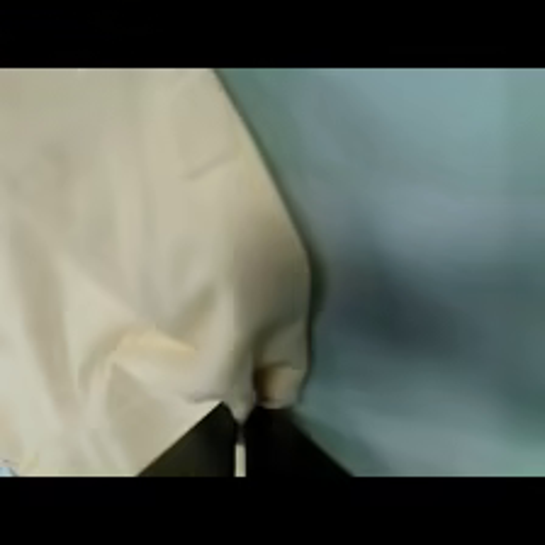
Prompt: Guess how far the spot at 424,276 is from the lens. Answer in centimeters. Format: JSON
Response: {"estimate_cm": 12.3}

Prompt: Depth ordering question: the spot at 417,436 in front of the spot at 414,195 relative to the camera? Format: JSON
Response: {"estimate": false}

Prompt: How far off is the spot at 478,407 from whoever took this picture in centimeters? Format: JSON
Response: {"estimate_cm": 13.0}

